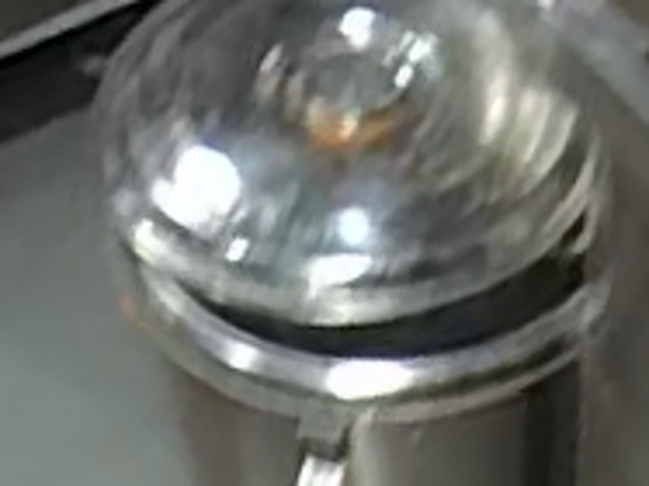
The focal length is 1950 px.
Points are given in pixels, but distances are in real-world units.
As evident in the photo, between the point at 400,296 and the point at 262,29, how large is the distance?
0.21 metres

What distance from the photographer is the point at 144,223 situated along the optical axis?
1.35 meters

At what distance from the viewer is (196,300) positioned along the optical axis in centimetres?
136.7

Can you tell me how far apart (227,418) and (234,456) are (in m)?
0.03

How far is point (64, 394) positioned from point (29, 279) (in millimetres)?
130

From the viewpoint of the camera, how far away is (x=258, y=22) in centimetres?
135.7

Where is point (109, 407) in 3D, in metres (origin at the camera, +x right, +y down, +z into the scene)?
(-0.203, 0.156, 1.842)

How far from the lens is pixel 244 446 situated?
1.54 meters

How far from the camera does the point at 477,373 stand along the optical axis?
4.205 feet

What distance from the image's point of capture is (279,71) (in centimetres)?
134.9

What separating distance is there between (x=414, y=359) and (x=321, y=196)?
5.23 inches

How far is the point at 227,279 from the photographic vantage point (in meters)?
1.36

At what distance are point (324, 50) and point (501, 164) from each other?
15.9cm

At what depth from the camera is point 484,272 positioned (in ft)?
4.19

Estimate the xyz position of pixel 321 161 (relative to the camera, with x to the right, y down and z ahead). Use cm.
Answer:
(-0.2, -5.6, 133.3)

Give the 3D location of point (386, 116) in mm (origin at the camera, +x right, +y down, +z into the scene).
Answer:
(43, -86, 1333)

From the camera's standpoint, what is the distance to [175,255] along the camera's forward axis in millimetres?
1359

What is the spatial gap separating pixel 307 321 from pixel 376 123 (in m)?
0.14
